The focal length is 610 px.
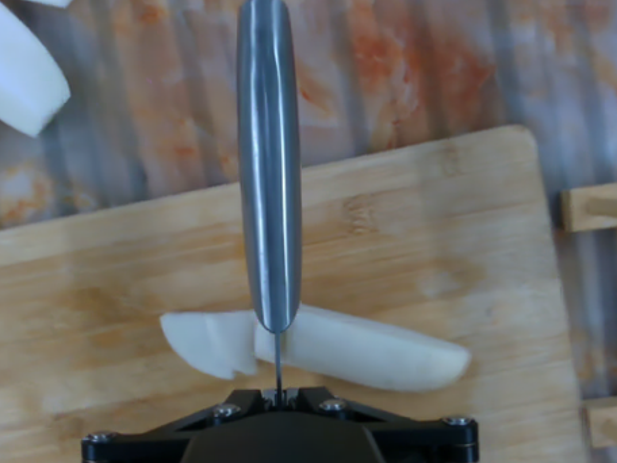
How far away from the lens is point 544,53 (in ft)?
1.06

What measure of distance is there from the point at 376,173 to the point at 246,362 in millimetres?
114

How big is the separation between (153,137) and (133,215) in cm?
4.5

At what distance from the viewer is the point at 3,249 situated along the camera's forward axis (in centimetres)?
31.0

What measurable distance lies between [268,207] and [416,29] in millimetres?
201

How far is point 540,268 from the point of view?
0.32m

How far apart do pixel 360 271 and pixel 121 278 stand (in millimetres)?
123

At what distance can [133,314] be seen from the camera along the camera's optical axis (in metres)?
0.31

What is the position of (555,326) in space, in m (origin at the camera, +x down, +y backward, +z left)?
(0.049, -0.317, -0.126)

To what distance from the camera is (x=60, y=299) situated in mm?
312

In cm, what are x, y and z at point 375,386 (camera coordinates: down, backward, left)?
(7.9, -31.1, -3.4)

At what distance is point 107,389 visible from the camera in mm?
314

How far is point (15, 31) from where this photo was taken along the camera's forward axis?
301 mm

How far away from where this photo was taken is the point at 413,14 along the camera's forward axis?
1.057ft

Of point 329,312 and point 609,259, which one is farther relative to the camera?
point 609,259

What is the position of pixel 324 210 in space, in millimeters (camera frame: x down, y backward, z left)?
(-11, -312, -8)

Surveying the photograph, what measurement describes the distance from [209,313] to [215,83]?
0.12 metres

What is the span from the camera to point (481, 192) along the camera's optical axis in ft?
1.02

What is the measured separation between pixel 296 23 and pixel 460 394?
21.0 cm
